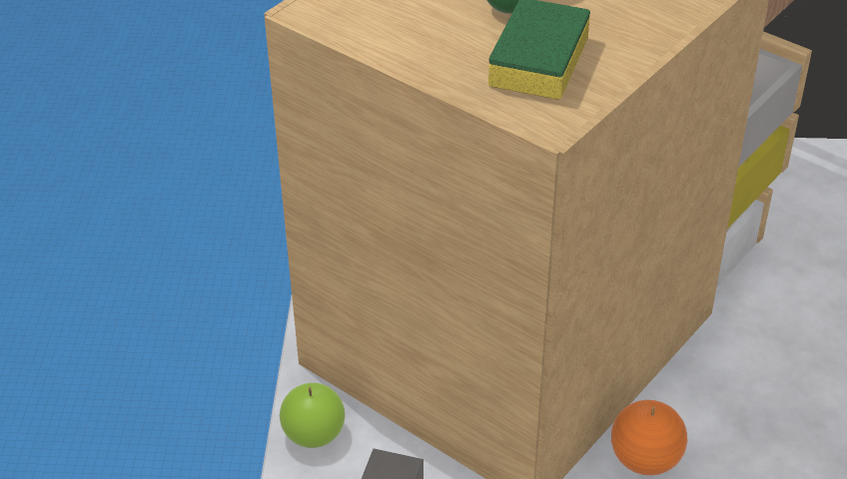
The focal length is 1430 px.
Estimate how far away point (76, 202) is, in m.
2.639
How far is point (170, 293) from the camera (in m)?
2.459
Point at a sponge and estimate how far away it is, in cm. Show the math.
Location: (538, 48)
Edges: (499, 40), (579, 55)
Apparent size = √((579 - 499)² + (55 - 40)²) = 81 px
Physical size ≈ 6.3 cm
Depth = focal length · physical size / apparent size = 1430 · 6.3 / 81 = 111.2 cm
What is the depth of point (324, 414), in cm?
134.7
